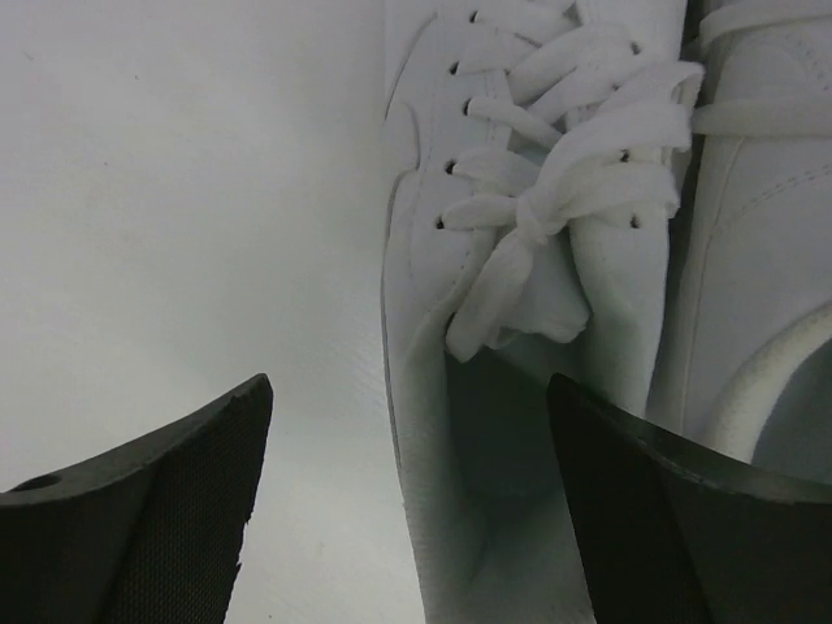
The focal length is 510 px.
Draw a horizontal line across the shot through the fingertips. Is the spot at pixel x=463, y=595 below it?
yes
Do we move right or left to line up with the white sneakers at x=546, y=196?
right
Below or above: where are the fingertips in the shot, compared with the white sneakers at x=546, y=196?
below
